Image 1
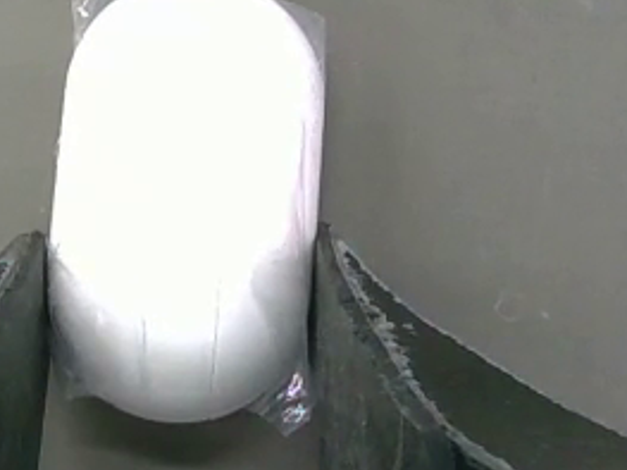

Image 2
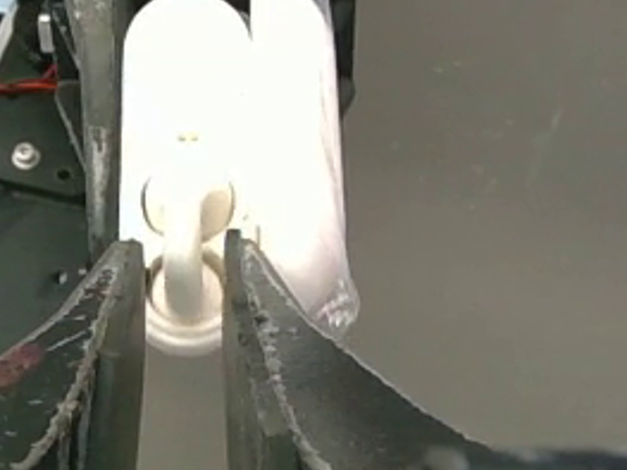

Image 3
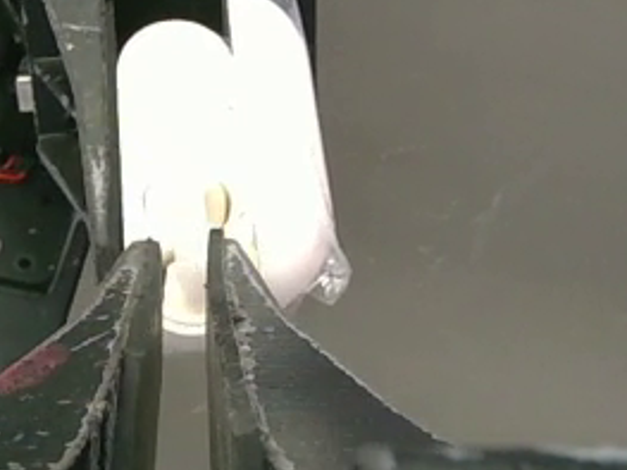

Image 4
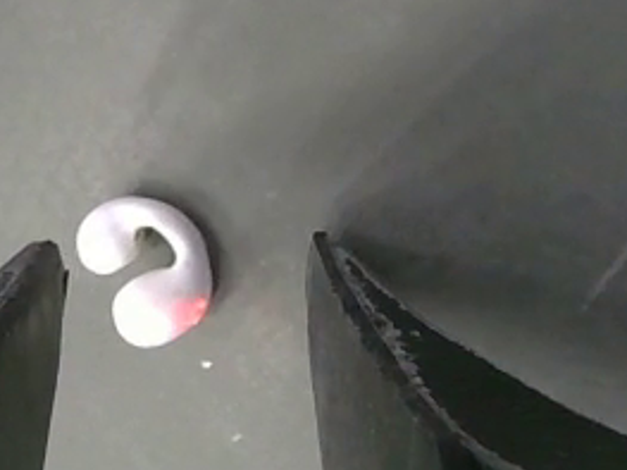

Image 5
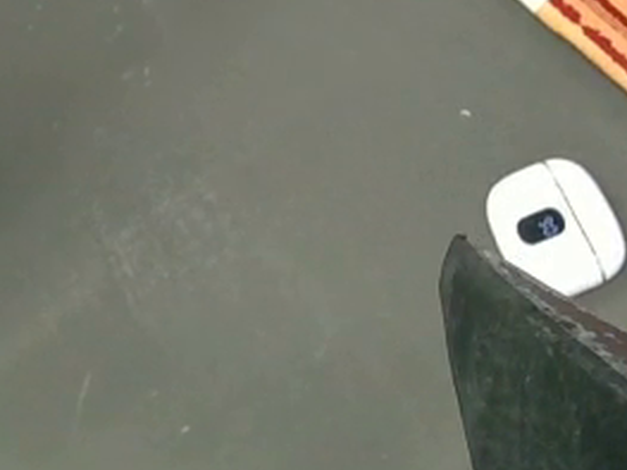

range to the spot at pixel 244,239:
427 millimeters
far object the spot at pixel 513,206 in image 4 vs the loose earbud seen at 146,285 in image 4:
the loose earbud seen at 146,285 in image 4
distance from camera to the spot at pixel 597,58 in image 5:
406 millimeters
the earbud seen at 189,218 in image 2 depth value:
155 millimeters
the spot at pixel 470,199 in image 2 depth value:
494 millimeters
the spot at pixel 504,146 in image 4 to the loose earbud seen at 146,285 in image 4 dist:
70 millimeters
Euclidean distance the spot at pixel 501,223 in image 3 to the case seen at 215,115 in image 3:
388 millimeters
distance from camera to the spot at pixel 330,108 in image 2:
159 millimeters
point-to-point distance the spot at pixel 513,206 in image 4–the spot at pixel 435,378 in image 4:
43 millimeters
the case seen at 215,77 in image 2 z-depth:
168 millimeters
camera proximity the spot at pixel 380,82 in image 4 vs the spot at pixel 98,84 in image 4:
the spot at pixel 380,82 in image 4
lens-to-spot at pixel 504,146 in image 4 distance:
128 millimeters
